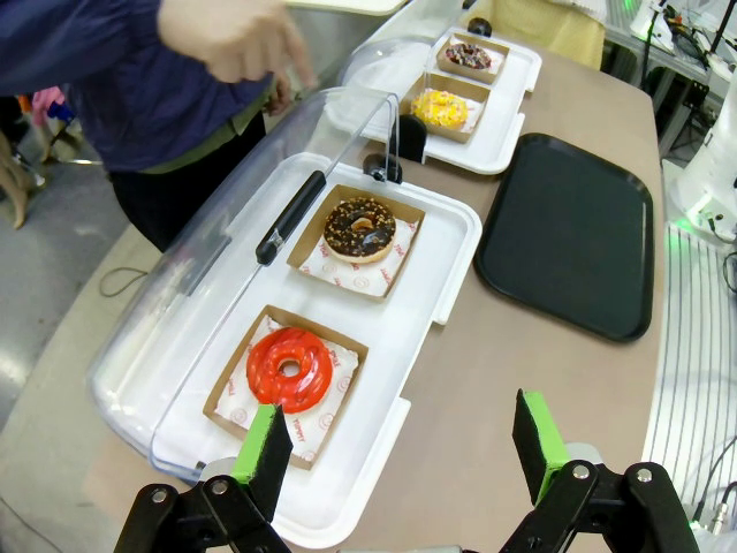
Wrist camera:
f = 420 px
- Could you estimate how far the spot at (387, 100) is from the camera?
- It's roughly 432 millimetres from the lens.
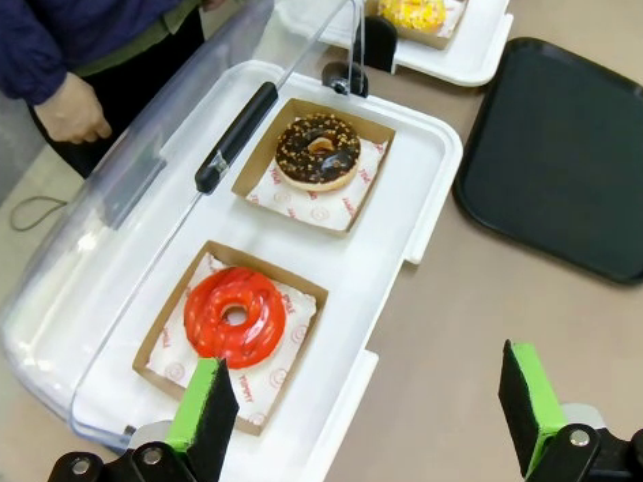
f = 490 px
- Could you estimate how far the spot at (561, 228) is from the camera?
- It's roughly 504 millimetres from the lens.
